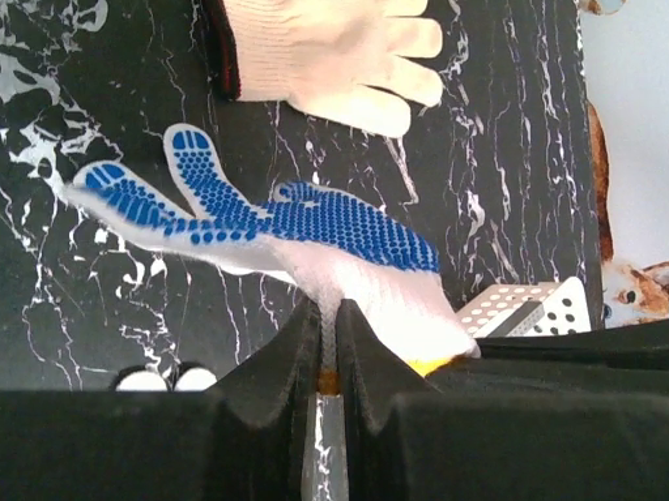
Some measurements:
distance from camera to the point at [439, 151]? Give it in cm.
~43.8 cm
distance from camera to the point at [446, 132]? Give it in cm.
~44.4 cm
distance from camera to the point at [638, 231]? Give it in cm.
~67.6 cm
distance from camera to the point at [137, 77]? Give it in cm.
~27.2 cm
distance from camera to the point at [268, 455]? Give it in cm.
~4.9 cm
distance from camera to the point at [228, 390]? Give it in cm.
~8.0 cm
